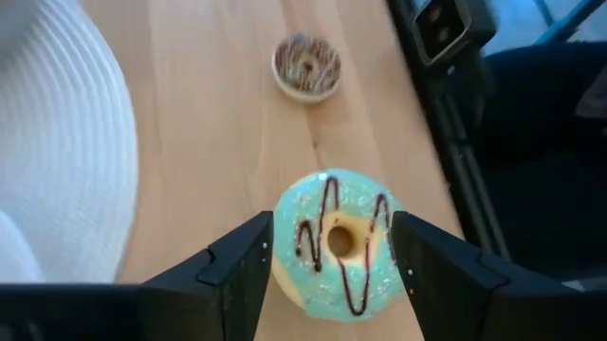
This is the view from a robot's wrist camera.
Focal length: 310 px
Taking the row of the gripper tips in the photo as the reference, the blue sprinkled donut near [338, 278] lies below it.
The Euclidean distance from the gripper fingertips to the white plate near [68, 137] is 0.156 meters.
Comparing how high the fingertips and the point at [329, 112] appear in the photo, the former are lower.
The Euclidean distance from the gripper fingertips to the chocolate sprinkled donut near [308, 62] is 0.133 meters.
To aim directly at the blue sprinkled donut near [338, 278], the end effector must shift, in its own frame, down.
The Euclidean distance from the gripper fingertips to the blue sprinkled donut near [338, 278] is 0.051 meters.
